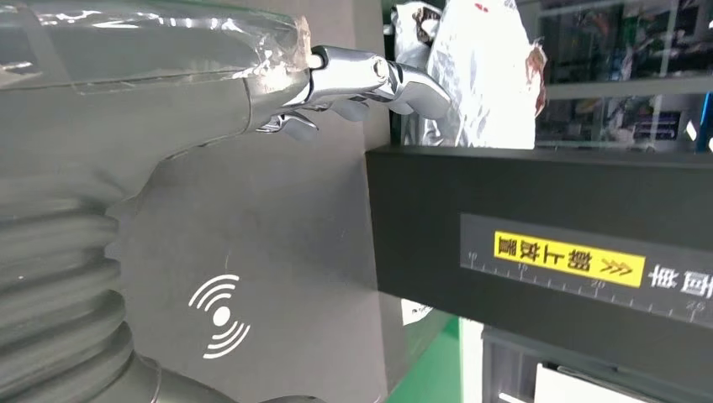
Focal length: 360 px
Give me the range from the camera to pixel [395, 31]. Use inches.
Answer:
14.1 in
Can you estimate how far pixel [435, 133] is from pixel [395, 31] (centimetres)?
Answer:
11.1 cm
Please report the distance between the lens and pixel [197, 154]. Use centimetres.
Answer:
19.7 cm
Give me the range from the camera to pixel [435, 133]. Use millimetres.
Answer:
349 mm
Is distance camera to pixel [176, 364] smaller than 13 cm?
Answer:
no
